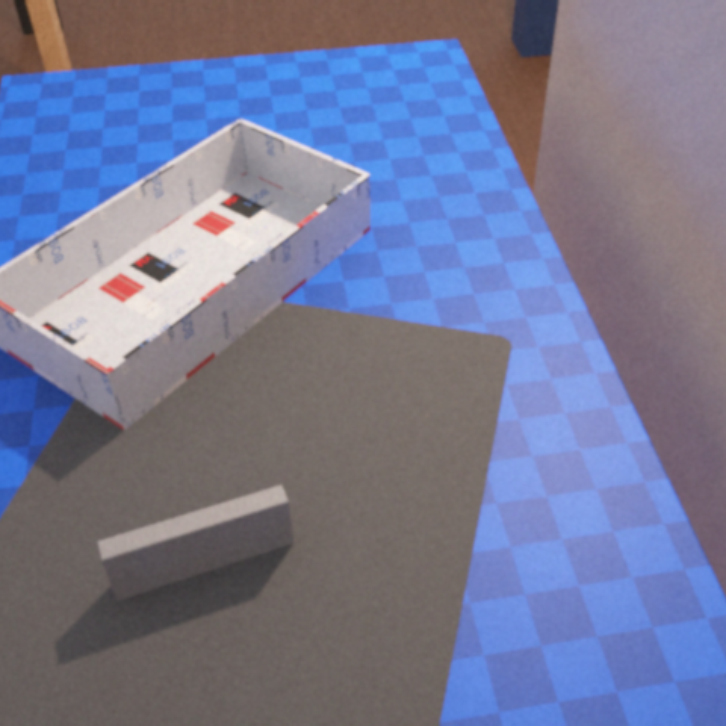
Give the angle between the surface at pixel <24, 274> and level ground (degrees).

90 deg

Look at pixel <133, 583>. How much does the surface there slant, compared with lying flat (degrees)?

90 deg

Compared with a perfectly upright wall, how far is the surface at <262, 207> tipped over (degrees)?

90 deg

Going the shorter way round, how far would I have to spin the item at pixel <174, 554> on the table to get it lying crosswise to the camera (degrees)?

20 deg

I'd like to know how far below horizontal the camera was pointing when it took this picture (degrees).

46 deg

